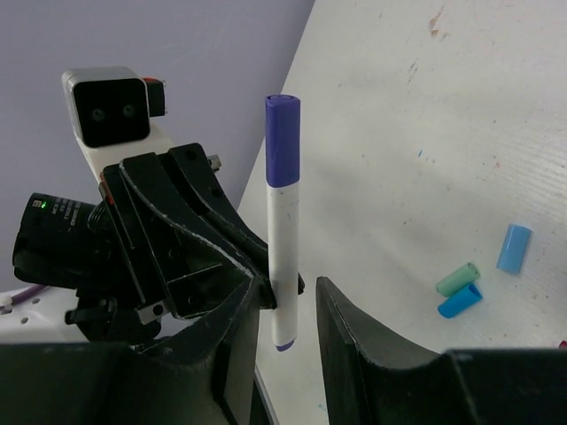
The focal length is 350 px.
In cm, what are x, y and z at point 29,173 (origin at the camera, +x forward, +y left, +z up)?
(55.3, 41.9, 7.2)

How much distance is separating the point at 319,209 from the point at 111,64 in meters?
0.397

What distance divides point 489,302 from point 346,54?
0.349 meters

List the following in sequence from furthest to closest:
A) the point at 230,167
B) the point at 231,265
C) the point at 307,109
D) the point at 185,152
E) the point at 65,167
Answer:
the point at 230,167
the point at 65,167
the point at 307,109
the point at 185,152
the point at 231,265

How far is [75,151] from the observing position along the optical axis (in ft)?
1.856

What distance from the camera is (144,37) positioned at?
0.530m

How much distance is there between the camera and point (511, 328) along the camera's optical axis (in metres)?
0.218

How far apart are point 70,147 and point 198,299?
496 millimetres

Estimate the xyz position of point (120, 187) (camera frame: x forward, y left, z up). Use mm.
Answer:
(200, 99, 18)

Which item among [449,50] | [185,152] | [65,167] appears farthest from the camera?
[65,167]

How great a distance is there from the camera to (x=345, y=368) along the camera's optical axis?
0.267ft

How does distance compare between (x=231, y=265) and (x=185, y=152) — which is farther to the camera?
(x=185, y=152)

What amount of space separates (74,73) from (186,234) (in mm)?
117

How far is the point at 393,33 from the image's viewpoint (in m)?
0.374

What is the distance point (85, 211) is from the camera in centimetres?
25.0

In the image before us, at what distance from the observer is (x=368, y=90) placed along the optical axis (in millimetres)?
393

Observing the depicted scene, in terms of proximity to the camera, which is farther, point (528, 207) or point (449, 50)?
point (449, 50)

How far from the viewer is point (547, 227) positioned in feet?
0.697

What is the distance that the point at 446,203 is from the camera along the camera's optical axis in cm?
27.8

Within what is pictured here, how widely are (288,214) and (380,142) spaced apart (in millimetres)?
258

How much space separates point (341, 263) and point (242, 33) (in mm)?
435

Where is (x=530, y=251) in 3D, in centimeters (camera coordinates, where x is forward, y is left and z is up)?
(21.8, -15.2, -2.1)
